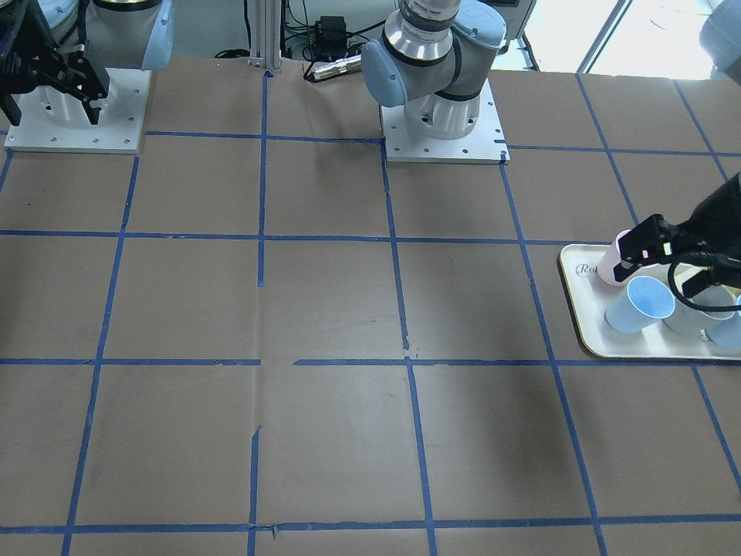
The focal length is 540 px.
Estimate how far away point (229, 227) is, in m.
0.980
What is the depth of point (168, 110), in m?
1.113
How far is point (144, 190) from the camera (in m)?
1.010
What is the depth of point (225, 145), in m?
1.080
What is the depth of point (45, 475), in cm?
75.5
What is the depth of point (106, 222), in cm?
97.3
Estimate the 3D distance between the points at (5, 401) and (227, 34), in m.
1.936
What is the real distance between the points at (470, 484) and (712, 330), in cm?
49.3
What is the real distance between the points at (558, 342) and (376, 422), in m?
0.346
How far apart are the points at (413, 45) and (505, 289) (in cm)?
43.7
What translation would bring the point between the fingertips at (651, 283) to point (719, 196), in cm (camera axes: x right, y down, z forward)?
-1.2, -8.7, -12.5
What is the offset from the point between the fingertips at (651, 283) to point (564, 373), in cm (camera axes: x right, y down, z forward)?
-0.9, 14.6, 20.1
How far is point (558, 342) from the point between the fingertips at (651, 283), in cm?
25.3
